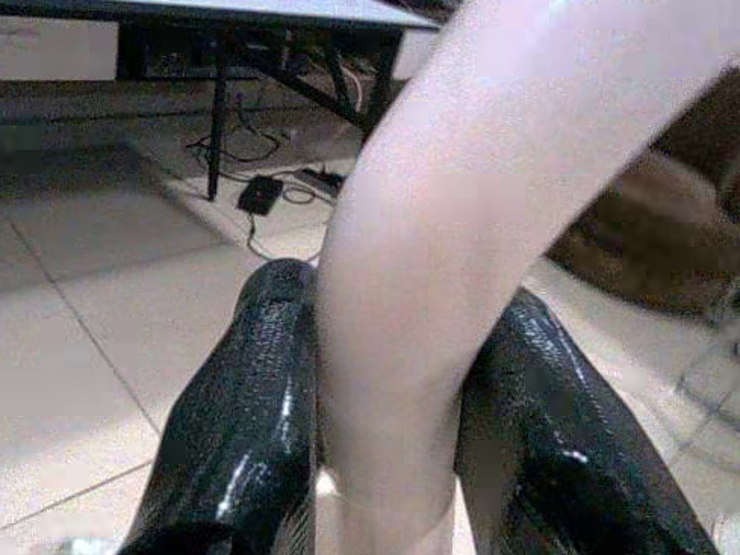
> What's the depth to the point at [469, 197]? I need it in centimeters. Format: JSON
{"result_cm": 6.0}
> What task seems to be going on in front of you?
A bare, pale limb, possibly a person's arm, is placed between my gripper's fingers, perhaps to test the grip or hand something over.
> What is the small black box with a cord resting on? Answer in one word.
Floor
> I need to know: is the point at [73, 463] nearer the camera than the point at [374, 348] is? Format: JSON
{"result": false}
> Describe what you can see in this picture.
A pale, bare limb reaches down between two shiny black gripper fingers, with a pale tiled floor, a dark-legged table, loose cables and a brown rounded object behind.
